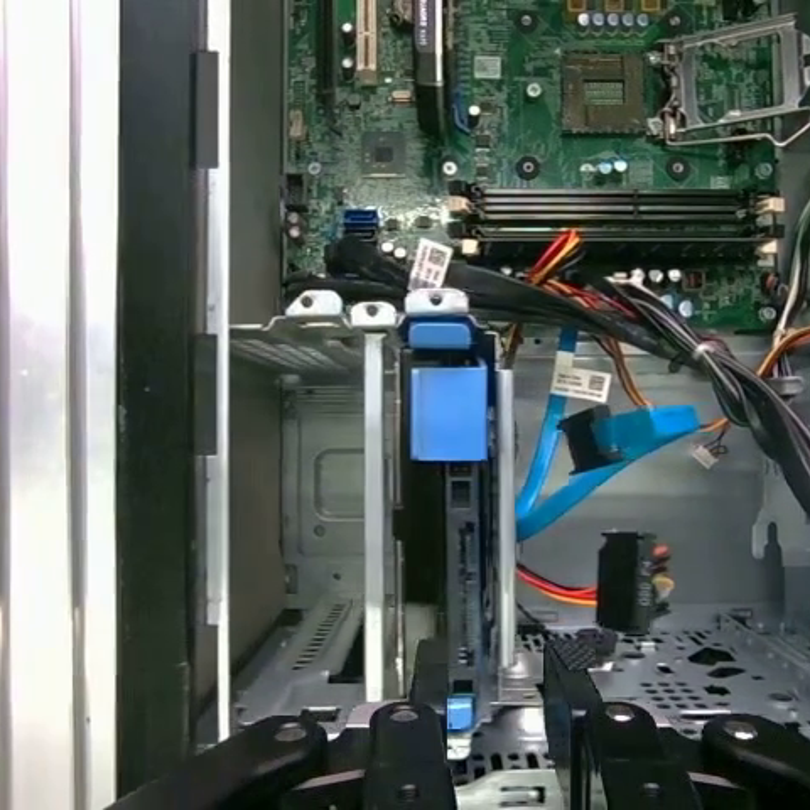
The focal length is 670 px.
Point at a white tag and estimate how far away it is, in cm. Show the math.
Location: (579, 383)
Edge pixels: (552, 378), (610, 389)
Apparent size = sqrt((610 - 552)^2 + (389 - 378)^2) = 59 px
Actual size ≈ 2.5 cm
Depth = focal length * actual size / apparent size = 670 * 2.5 / 59 = 28.4 cm
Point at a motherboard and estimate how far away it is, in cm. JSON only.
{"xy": [481, 127], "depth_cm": 33.1}
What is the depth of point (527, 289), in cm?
25.5
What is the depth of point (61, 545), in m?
0.342
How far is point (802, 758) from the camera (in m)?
0.101
